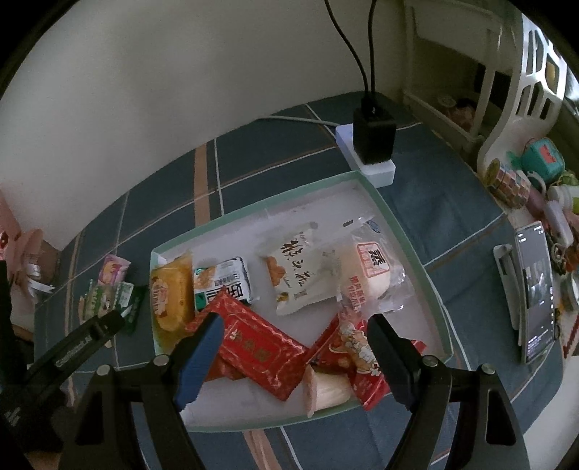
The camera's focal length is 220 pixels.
**Question:** camera to the black charger located at [373, 141] distance pls
(in centimetres)
**Answer:** 21.0

**Question:** How distant is the black charger located at [373, 141] from the pale green tray located at [253, 213], in centimetres?
**Answer:** 16.3

**Question:** Which one is closer to the lens, the pale green tray located at [253, 213] or the wrapped bun located at [369, 268], in this image?
**Answer:** wrapped bun

**Question:** Distance of the spot at pixel [123, 165] from the lens, in centimetres?
**Answer:** 34.2

**Question:** How far back from the lens is the spot at pixel [188, 179], in centimetres?
**Answer:** 34.5

**Question:** Looking at this photo, what's the depth of the spot at pixel [263, 232], in centimetres?
**Answer:** 26.1

**Question:** What's the range from the camera to the spot at pixel [391, 229], in centimetres?
**Answer:** 21.8

**Question:** How far from the camera would you say the spot at pixel [358, 261] is, in centimetres?
**Answer:** 17.3

